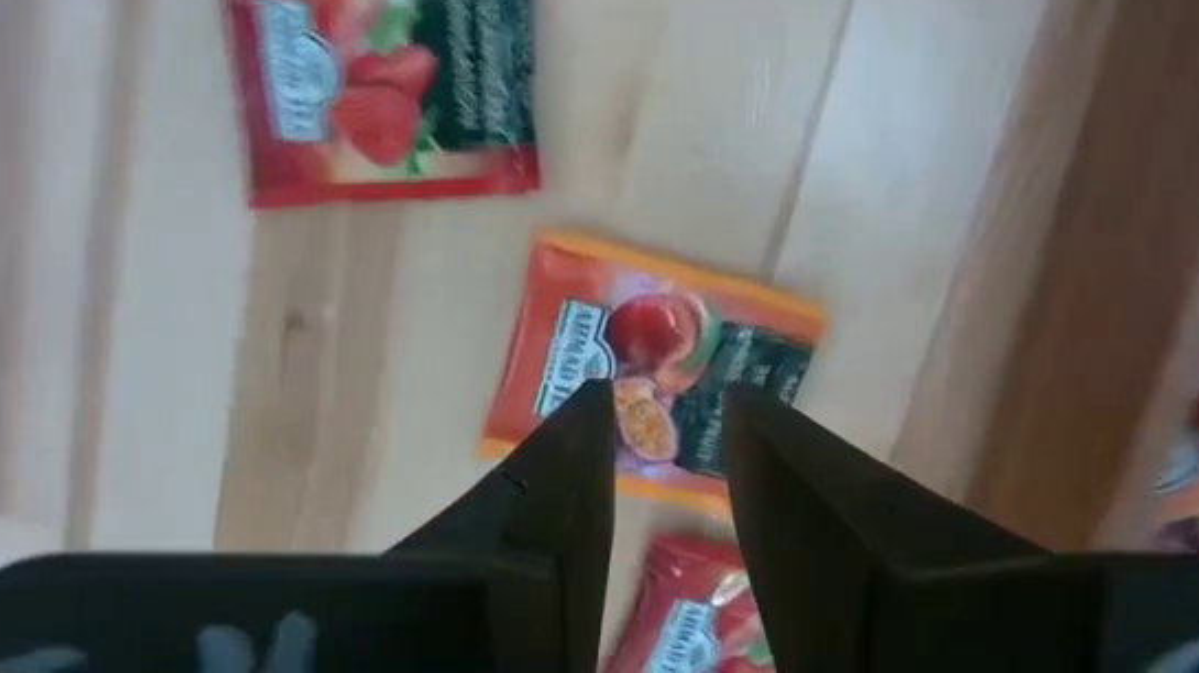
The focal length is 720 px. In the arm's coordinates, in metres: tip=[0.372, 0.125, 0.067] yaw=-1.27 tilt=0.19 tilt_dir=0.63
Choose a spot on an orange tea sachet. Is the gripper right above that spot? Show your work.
Orange tea sachet: at (656, 374)
Where the gripper would land: (662, 303)
Error right in the image ≈ -0.002 m
Error up in the image ≈ -0.019 m
Image right, in the arm's axes = (cos(yaw), sin(yaw)) = (cos(-1.27), sin(-1.27)) = (0.296, -0.955)
Image up, in the arm's axes = (-sin(yaw), cos(yaw)) = (0.955, 0.296)
Move = error right · image right + error up · image up = -0.002 · (0.296, -0.955) + (-0.019) · (0.955, 0.296) = (-0.019, -0.004) m
Goal = tip + move = (0.372, 0.125) + (-0.019, -0.004) = (0.353, 0.121) m
Length of the move = √((-0.019)² + (-0.004)²) = 0.019 m
Lined up (within 0.02 m)? 0.019 < 0.02, so yes
